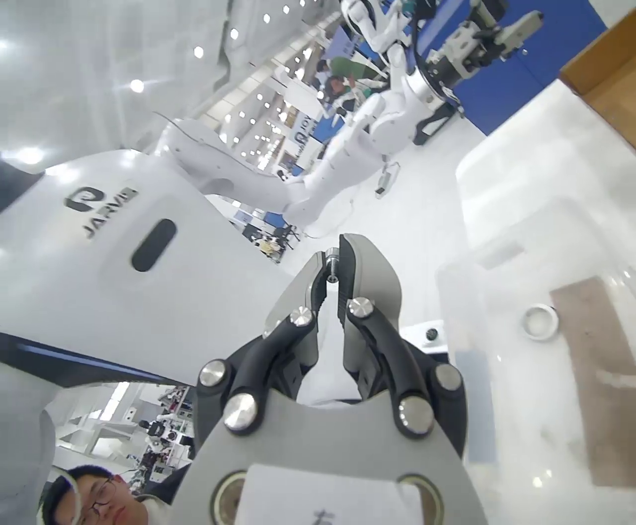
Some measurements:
The distance from the camera to pixel column 538, row 231 comes out to 0.3 metres.
Of the two, pixel column 388, row 227 and the small threaded screw @ column 332, row 258, the one nearest the camera is the small threaded screw @ column 332, row 258.
Between pixel column 388, row 227 and the small threaded screw @ column 332, row 258, the distance is 2.5 metres.
The camera is separated from pixel column 282, row 20 by 4.9 metres.
The picture puts pixel column 254, row 49 at a depth of 4.9 metres.
Pixel column 455, row 38 and pixel column 282, row 20 are 6.7 metres apart.
Seen from the camera, pixel column 131, row 98 lies at a depth of 3.3 metres.
The camera sees pixel column 120, row 360 at a depth of 0.2 metres.
